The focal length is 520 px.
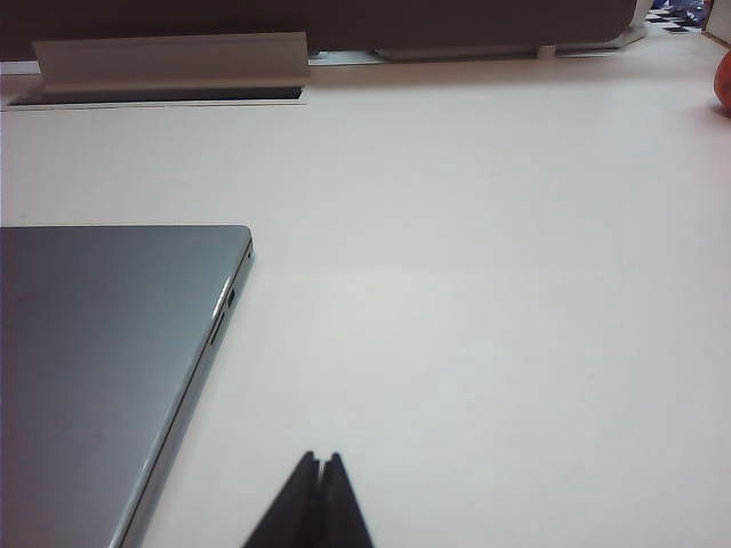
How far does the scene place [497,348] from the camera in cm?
28.4

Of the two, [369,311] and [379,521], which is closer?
[379,521]

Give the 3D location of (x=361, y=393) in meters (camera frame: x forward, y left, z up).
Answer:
(0.261, 0.005, -0.061)

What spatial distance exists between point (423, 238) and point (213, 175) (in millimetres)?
212

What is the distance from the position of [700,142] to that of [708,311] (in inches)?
10.72

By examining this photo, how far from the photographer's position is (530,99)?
60.7 centimetres

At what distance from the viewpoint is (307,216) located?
0.405 metres

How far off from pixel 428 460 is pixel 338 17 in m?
0.636

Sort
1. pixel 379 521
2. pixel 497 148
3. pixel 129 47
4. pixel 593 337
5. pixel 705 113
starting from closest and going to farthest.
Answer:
pixel 379 521 → pixel 593 337 → pixel 497 148 → pixel 705 113 → pixel 129 47

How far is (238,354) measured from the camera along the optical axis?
0.285 meters

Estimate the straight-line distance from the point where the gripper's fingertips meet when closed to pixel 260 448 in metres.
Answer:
0.154

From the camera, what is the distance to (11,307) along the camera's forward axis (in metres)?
0.289

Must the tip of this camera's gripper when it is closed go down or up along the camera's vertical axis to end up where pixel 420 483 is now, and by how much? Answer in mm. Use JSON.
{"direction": "down", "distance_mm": 52}

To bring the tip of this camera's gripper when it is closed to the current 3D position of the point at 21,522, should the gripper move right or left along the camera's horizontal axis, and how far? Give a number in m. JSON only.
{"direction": "left", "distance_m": 0.120}

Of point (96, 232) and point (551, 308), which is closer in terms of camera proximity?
point (551, 308)

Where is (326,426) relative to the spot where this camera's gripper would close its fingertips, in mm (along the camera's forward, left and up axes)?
(150, 13, -36)

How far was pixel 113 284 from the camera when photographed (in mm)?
304

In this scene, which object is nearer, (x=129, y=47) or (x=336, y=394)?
(x=336, y=394)

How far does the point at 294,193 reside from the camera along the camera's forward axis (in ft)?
1.431

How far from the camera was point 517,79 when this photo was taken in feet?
2.211

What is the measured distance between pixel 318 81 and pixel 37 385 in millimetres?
545

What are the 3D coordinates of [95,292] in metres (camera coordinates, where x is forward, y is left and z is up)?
(0.298, 0.158, -0.012)

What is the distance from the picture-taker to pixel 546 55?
0.752 m

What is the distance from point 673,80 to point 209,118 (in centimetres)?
56.7

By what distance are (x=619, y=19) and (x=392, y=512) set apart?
74.7 cm

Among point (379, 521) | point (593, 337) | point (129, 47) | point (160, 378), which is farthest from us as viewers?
point (129, 47)

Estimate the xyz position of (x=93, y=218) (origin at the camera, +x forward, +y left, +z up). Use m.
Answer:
(0.409, 0.219, 0.042)
